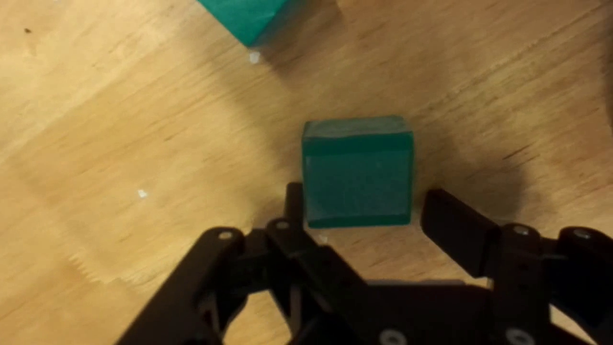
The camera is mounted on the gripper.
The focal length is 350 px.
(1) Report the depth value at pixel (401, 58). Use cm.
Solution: Pixel (401, 58) sits about 13.9 cm away.
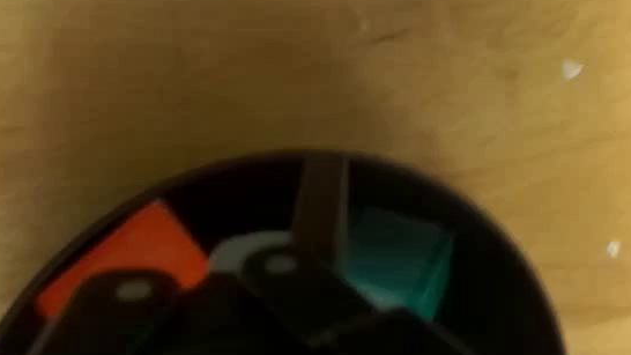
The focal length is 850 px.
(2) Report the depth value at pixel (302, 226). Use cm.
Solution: Pixel (302, 226) sits about 13.2 cm away.
